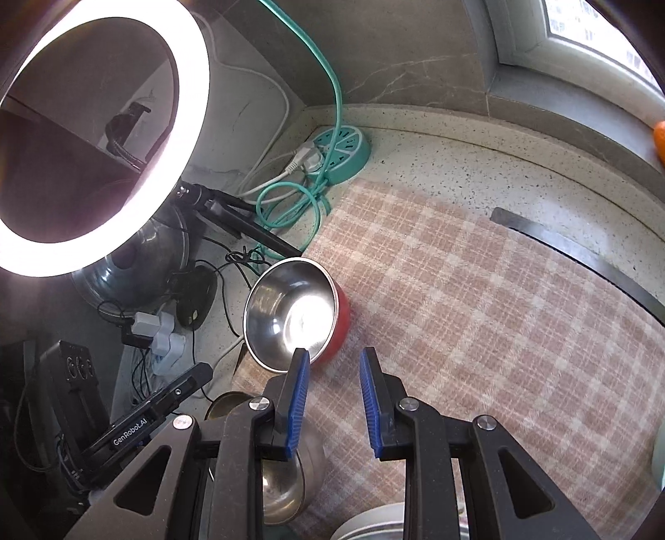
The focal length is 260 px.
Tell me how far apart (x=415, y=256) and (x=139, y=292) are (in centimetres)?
56.5

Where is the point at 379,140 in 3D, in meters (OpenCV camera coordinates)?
(0.075, -0.246, 0.370)

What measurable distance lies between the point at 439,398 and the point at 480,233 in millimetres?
165

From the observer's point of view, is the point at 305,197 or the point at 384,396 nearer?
the point at 384,396

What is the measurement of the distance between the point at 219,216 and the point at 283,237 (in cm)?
12.6

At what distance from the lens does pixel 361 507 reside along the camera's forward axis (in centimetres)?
19.3

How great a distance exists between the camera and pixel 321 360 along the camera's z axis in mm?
218

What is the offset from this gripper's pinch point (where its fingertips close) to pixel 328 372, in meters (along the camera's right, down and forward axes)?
(-0.007, 0.052, 0.131)

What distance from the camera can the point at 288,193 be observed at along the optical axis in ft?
1.245

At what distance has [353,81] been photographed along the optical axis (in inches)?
12.01

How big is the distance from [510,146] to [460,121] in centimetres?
7.6

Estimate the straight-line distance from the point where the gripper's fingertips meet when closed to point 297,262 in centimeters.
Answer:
13.9

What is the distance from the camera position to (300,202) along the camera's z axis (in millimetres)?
370

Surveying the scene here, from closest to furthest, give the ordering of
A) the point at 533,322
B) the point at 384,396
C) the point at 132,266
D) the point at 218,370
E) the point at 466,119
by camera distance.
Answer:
the point at 384,396, the point at 533,322, the point at 466,119, the point at 218,370, the point at 132,266

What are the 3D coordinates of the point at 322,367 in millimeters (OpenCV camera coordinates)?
(-12, 84, 265)

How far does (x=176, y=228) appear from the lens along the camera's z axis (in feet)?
1.593

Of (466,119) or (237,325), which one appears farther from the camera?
(237,325)

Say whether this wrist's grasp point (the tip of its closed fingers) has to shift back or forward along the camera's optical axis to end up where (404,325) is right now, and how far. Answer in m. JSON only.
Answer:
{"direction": "forward", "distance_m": 0.107}

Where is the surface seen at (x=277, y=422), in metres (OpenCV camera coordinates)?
(-0.018, 0.043, 0.073)

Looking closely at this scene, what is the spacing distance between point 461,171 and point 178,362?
0.610m

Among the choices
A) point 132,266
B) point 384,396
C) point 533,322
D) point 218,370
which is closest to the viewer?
point 384,396

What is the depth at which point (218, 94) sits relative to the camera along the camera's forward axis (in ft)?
0.989

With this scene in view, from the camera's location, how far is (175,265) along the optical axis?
502mm

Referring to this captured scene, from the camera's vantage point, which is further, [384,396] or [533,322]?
[533,322]

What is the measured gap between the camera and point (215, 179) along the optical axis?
38.7 cm

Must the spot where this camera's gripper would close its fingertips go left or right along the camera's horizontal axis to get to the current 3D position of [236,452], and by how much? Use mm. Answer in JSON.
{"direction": "left", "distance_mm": 27}

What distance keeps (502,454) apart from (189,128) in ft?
1.020
